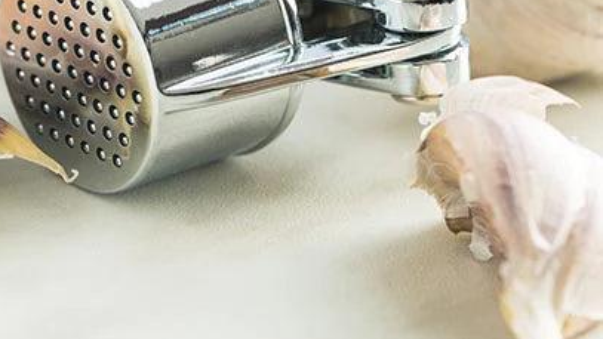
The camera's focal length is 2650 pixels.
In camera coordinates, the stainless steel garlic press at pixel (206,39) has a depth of 34 cm.
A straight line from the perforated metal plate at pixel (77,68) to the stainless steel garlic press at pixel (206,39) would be 2 cm long.
